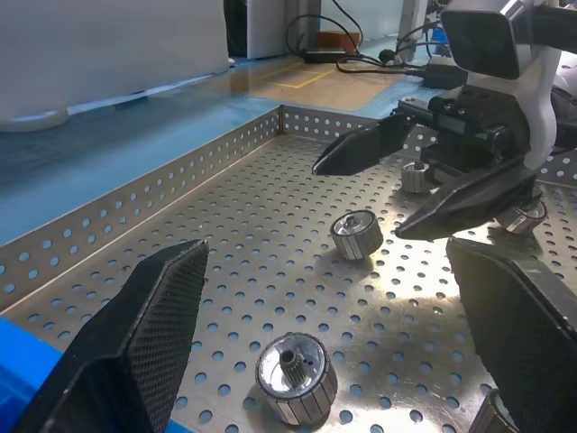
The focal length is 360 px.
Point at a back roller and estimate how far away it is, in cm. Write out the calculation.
Pixel: (356, 234)
Endpoints: (335, 244), (378, 225)
Span in pixels = √((378 − 335)² + (244 − 225)²) = 47 px
Physical span ≈ 3.4 cm
Depth = focal length × physical span ÷ span in pixels = 360 × 3.4 ÷ 47 = 26.0 cm
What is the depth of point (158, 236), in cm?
29.6
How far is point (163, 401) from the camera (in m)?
0.07
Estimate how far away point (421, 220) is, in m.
0.17
